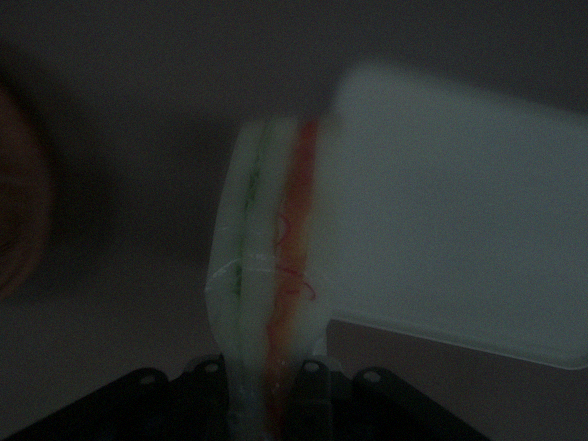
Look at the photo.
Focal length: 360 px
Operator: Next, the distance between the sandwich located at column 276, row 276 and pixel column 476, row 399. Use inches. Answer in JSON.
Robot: {"answer_in": 17.6}
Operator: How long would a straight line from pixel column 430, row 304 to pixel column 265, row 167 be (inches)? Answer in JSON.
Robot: {"answer_in": 12.7}
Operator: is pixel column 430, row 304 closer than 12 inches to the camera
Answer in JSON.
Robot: {"answer": false}
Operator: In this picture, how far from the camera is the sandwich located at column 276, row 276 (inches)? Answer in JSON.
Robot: {"answer_in": 4.9}
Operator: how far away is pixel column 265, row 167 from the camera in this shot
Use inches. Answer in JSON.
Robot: {"answer_in": 6.0}
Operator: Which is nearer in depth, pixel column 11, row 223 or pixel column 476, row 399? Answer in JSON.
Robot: {"answer": "pixel column 11, row 223"}
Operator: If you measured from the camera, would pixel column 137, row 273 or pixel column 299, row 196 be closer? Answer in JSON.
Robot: {"answer": "pixel column 299, row 196"}
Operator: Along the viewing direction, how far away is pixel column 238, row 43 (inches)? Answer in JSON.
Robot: {"answer_in": 12.7}
